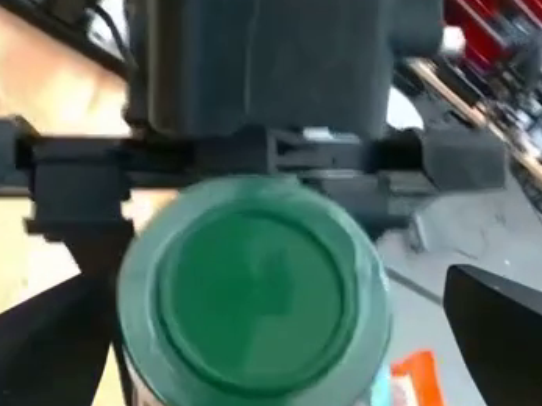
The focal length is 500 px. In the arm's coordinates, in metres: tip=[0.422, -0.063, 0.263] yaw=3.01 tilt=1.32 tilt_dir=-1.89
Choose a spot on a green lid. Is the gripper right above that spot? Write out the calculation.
Green lid: at (252, 289)
Spot straight below the gripper: below the image
Error right in the image ~ -0.018 m
Error up in the image ~ -0.021 m, after correcting for the viewing angle (in raw pixels, the point is above the landing spot)
Image right, in the arm's axes = (cos(yaw), sin(yaw)) = (cos(3.01), sin(3.01)) = (-0.991, 0.131)
Image up, in the arm's axes = (-sin(yaw), cos(yaw)) = (-0.131, -0.991)
Move = error right * image right + error up * image up = -0.018 * (-0.991, 0.131) + (-0.021) * (-0.131, -0.991) = (0.021, 0.018) m
Target = tip + move = (0.422, -0.063) + (0.021, 0.018) = (0.443, -0.045) m
Distance to move = sqrt(0.021**2 + 0.018**2) = 0.028 m
Lined up (within 0.02 m)? 0.028 >= 0.02, so no
